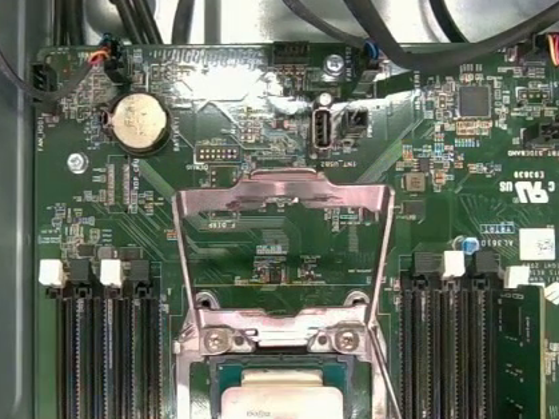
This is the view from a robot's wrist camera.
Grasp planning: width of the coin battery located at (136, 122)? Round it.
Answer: It measures about 2 centimetres.
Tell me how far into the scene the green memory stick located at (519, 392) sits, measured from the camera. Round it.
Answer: Maybe 17 centimetres.
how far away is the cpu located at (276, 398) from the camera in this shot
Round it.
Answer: It's about 18 centimetres away.
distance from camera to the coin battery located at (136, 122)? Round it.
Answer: 19 centimetres from the camera.
